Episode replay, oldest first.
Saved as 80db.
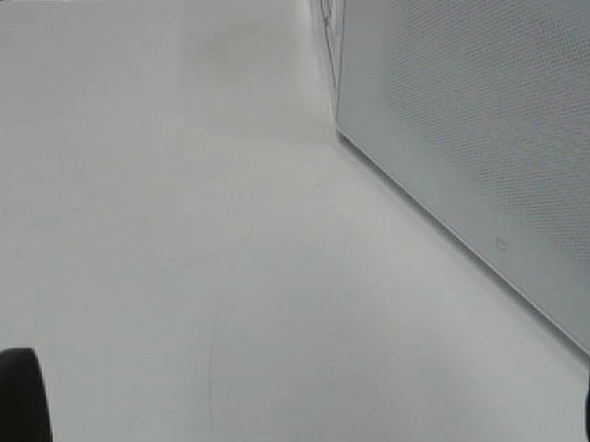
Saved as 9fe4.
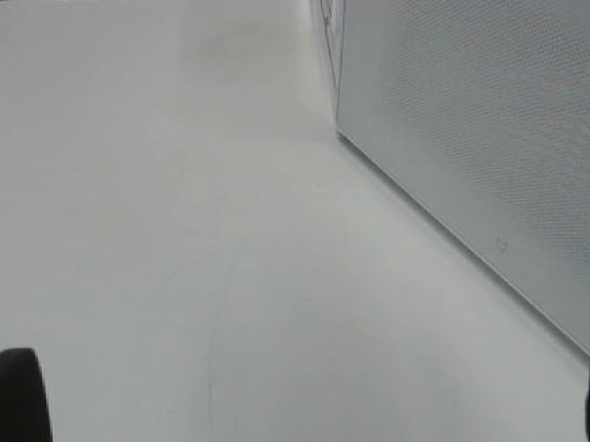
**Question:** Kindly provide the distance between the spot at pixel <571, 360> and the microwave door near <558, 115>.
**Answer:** ~0.163 meters

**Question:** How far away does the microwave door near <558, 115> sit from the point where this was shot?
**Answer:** ~0.349 meters

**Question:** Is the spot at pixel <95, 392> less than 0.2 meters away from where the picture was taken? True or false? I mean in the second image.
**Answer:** False

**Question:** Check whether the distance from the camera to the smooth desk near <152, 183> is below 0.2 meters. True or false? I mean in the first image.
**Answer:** False

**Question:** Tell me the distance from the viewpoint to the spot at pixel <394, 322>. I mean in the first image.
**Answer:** ~0.437 meters

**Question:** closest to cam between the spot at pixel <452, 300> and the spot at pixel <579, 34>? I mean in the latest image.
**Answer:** The spot at pixel <579, 34>

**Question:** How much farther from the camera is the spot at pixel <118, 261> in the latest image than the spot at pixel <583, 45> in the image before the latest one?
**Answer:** 0.154 meters

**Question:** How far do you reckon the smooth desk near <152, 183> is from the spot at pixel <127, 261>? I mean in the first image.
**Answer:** ~0.077 meters

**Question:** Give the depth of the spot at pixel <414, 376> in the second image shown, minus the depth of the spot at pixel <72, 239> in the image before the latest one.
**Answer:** -0.072 meters

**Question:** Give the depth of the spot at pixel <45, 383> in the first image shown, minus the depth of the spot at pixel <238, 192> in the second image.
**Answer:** -0.104 meters

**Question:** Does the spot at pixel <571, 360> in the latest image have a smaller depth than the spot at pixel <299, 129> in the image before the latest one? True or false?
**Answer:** True

